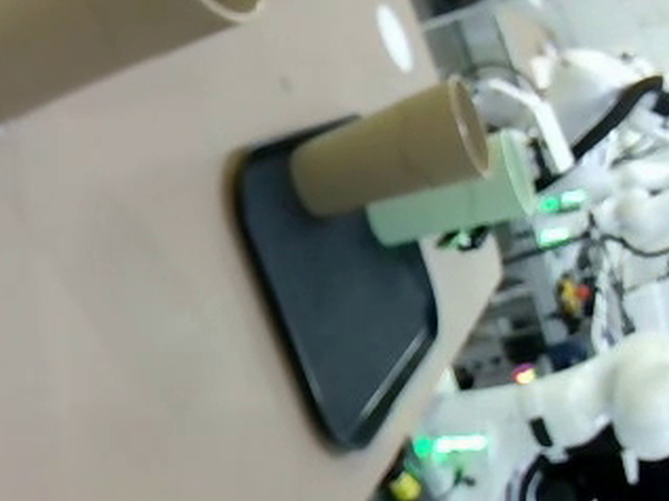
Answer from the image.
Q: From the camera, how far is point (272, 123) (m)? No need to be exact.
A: approximately 0.66 m
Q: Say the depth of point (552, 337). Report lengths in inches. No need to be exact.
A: approximately 103 in
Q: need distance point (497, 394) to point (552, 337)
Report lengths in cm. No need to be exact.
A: approximately 157 cm
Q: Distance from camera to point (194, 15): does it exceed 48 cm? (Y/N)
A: N
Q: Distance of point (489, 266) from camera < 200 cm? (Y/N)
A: Y
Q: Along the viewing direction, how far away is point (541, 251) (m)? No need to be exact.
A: approximately 2.43 m
